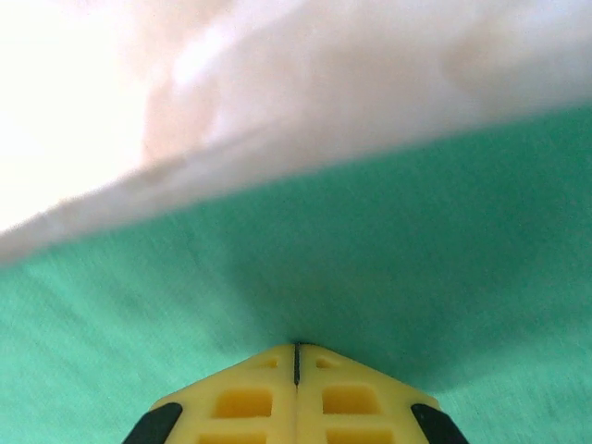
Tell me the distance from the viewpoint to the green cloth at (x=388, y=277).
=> 87 mm
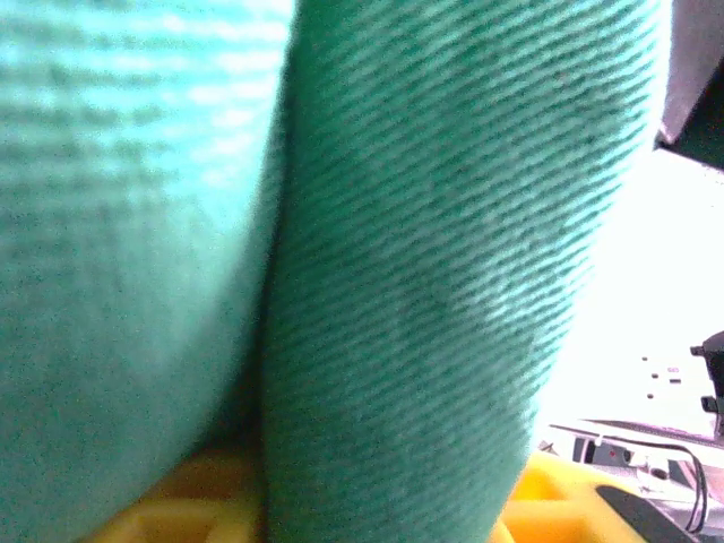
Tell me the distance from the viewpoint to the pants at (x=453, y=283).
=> 53 mm
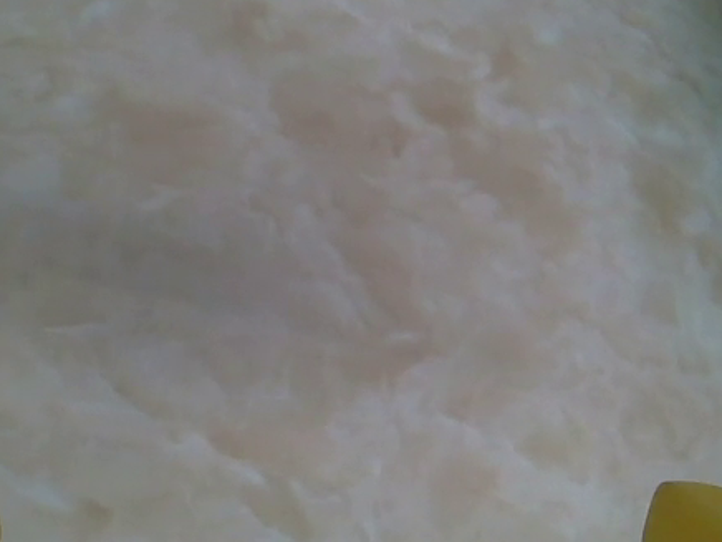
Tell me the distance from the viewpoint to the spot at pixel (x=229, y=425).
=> 241 mm
